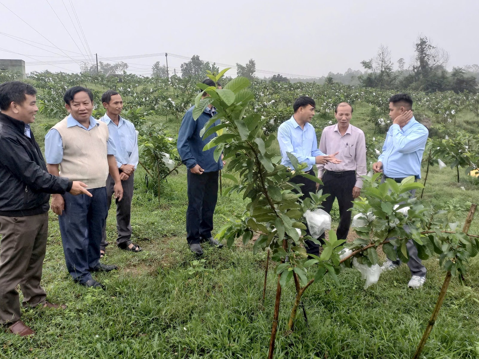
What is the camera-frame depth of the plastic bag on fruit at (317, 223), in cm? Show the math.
Opposite edges: (308, 210), (318, 238)
Physical size across the view ≈ 15.9 cm
Size in pixels = √((318 - 308)² + (238 - 210)²) = 30 px
Focal length ≈ 320 px
Depth = focal length × physical size / size in pixels = 320 × 15.9 / 30 = 169.6 cm
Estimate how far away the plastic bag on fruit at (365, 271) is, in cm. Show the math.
Opposite edges: (354, 257), (368, 286)
Physical size across the view ≈ 15.8 cm
Size in pixels = √((368 - 354)² + (286 - 257)²) = 32 px
Depth = focal length × physical size / size in pixels = 320 × 15.8 / 32 = 158.0 cm
